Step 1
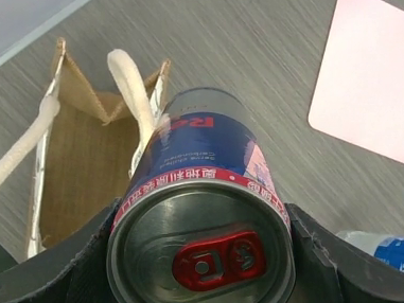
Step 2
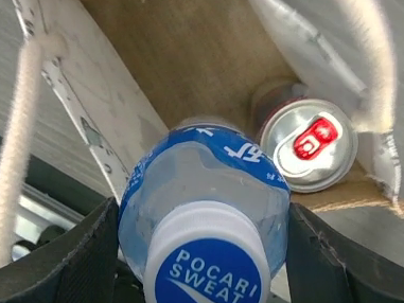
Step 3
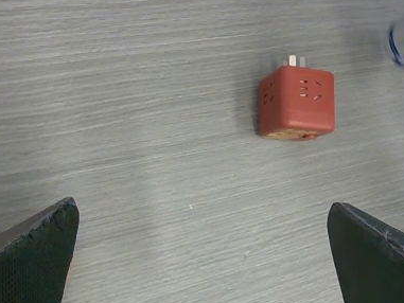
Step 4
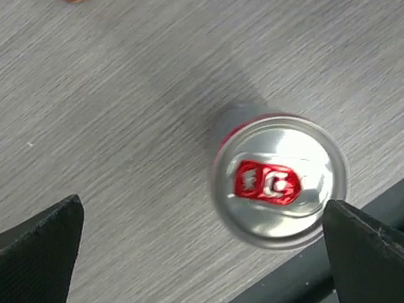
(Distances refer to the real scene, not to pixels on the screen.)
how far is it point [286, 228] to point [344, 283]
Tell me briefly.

The distance of point [286, 228] from point [344, 283] is about 3.2cm.

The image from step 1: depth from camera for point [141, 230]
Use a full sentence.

From where the picture was taken, point [141, 230] is about 11.2cm away.

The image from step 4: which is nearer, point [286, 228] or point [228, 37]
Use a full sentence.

Comparing point [286, 228] and point [228, 37], the smaller distance from the camera belongs to point [286, 228].

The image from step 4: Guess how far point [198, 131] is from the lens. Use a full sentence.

Seen from the camera, point [198, 131] lies at a depth of 28.3cm.

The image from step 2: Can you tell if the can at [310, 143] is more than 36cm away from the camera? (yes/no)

No.

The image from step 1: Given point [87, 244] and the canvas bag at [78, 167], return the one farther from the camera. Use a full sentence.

When point [87, 244] and the canvas bag at [78, 167] are compared by camera distance, the farther is the canvas bag at [78, 167].

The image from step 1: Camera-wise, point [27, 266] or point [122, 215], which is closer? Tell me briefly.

Depth-wise, of point [27, 266] and point [122, 215], the nearer is point [27, 266].

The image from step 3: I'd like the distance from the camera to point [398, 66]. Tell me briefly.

The camera is separated from point [398, 66] by 47.6cm.

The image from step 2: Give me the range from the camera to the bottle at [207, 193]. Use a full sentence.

The distance between the lens and the bottle at [207, 193] is 11.6cm.

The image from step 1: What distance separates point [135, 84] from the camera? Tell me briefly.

The estimated depth of point [135, 84] from the camera is 25.0cm.

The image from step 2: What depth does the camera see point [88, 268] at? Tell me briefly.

Point [88, 268] lies at roughly 10.0cm from the camera.

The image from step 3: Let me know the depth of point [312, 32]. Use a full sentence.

The distance between the camera and point [312, 32] comes out to 44.9cm.

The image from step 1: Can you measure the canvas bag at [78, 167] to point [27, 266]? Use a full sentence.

In the real scene, the canvas bag at [78, 167] and point [27, 266] are separated by 38.7cm, point to point.

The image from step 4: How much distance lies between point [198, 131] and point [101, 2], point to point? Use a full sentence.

The actual distance between point [198, 131] and point [101, 2] is close to 10.5cm.

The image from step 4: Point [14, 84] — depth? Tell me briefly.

The depth of point [14, 84] is 28.0cm.

